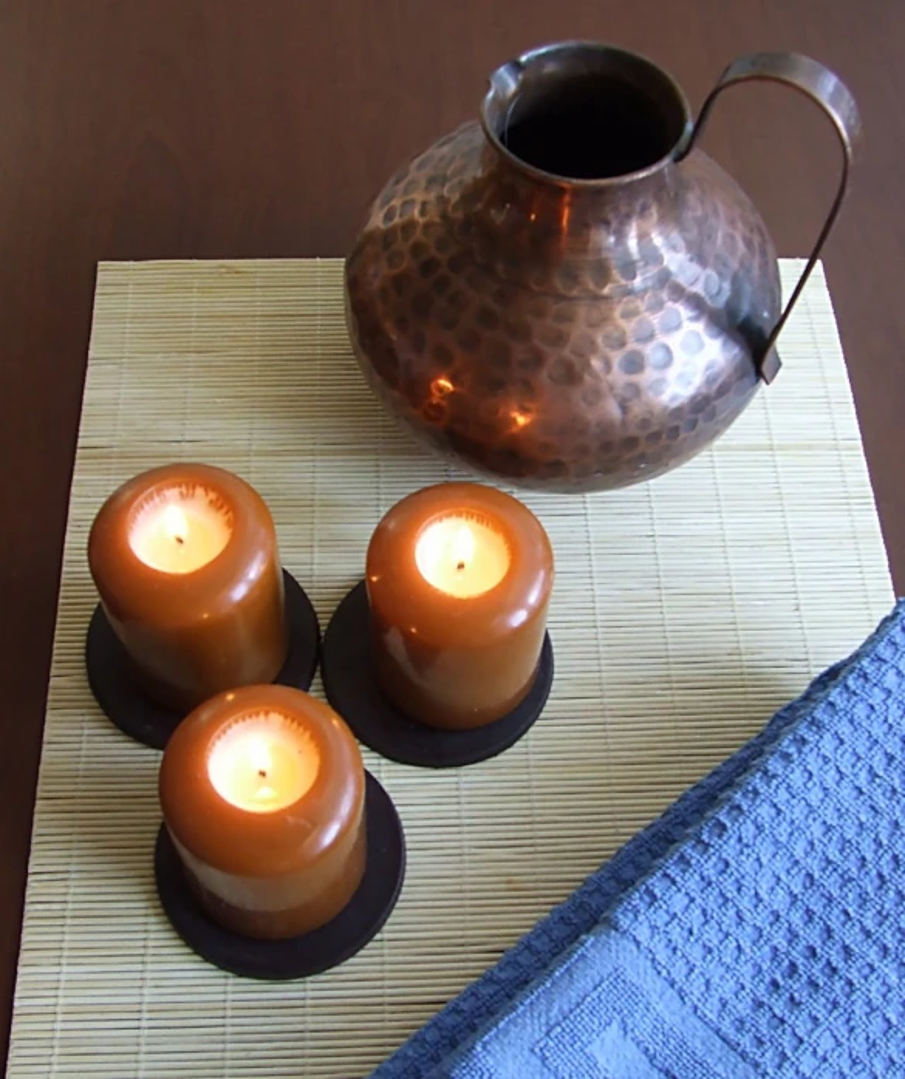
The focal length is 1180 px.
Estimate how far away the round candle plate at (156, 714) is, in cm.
49.8
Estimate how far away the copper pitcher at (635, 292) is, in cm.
45.1
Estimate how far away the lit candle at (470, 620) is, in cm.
44.1
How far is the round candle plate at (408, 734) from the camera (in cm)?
49.3
